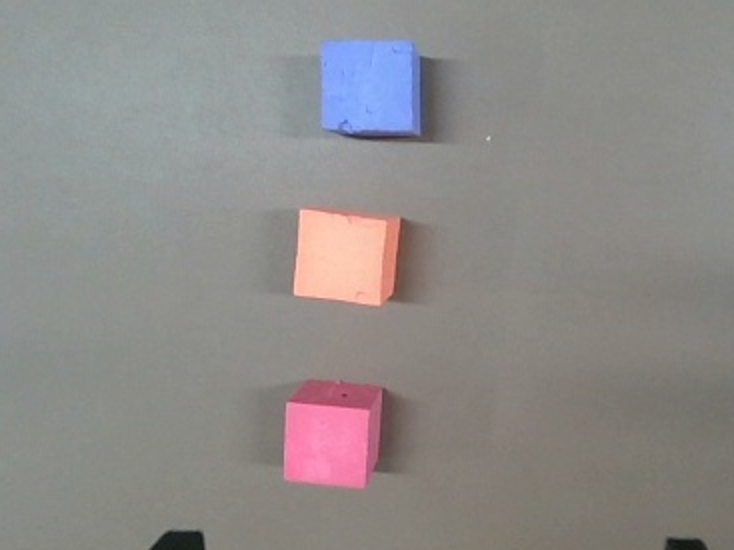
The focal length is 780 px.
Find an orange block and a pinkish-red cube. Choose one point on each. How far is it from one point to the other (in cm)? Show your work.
Orange block: pixel (343, 257), depth ≈ 52.8 cm
Pinkish-red cube: pixel (331, 437), depth ≈ 55.0 cm
Offset across the image ≈ 12.7 cm
Depth offset = 55.0 − 52.8 = 2.2 cm
Distance = √(offset across the image² + depth offset²) = √(12.7² + 2.2²) = 12.9 cm
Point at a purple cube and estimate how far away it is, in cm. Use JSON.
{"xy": [373, 91], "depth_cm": 51.4}
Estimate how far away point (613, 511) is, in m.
0.611
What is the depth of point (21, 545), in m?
0.625
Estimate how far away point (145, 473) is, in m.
0.614
